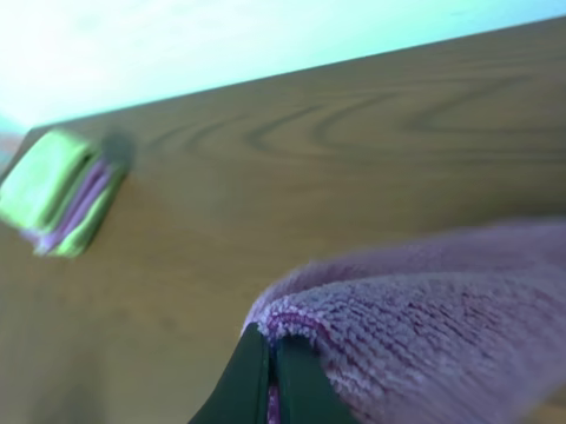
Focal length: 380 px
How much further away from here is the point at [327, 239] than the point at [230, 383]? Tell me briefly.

That's about 30.6 cm.

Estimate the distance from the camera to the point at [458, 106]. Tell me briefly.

36.3 cm.

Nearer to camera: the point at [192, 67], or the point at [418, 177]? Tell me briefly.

The point at [418, 177] is closer to the camera.

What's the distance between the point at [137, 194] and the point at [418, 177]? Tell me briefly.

It comes to 39.4 cm.

